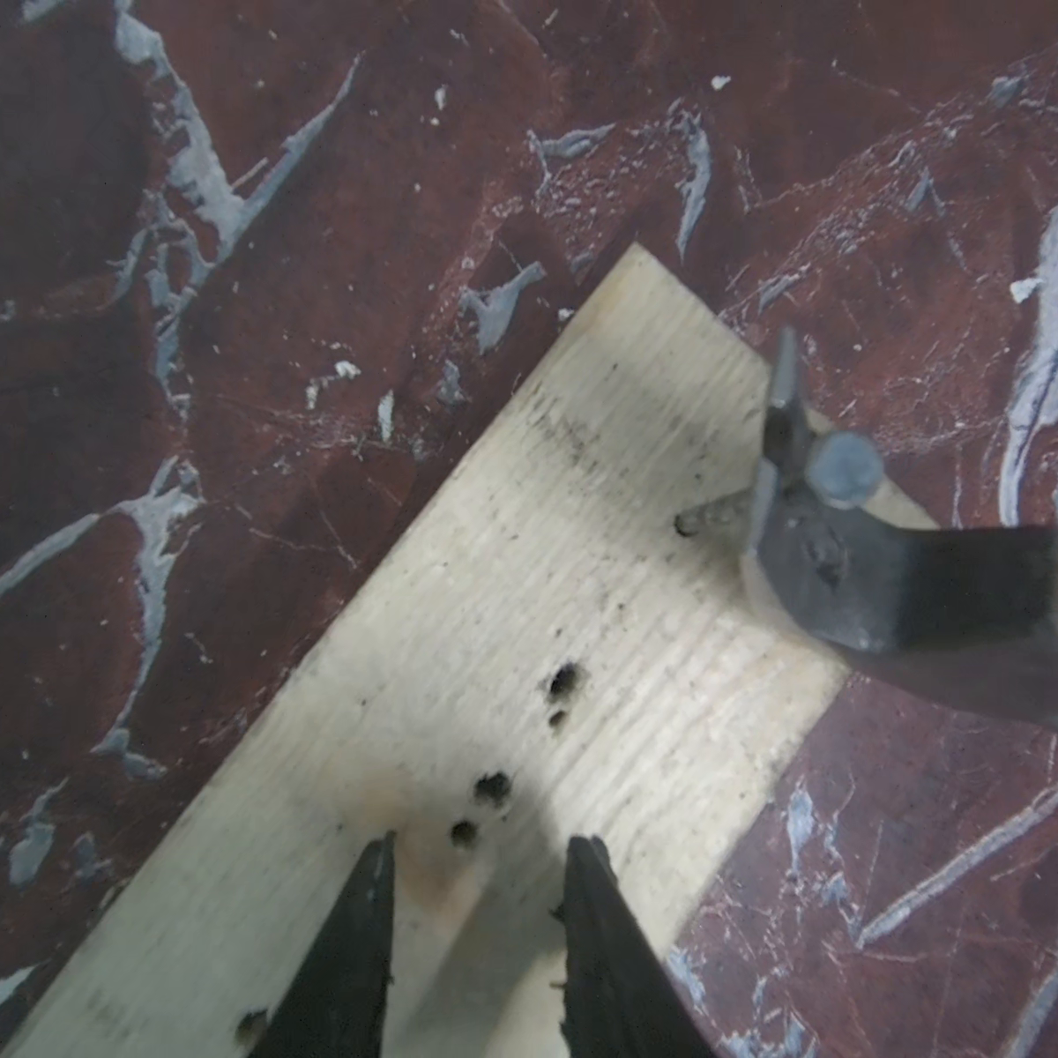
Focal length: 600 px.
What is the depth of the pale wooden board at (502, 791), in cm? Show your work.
Physical span ≈ 7.8 cm
Endpoints: (316, 645), (675, 928)
Span in pixels = √((675 - 316)² + (928 - 645)²) = 457 px
Distance from the camera = focal length · physical span / span in pixels = 600 · 7.8 / 457 = 10.2 cm
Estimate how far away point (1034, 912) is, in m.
0.15
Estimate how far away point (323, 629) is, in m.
0.14
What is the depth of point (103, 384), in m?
0.14
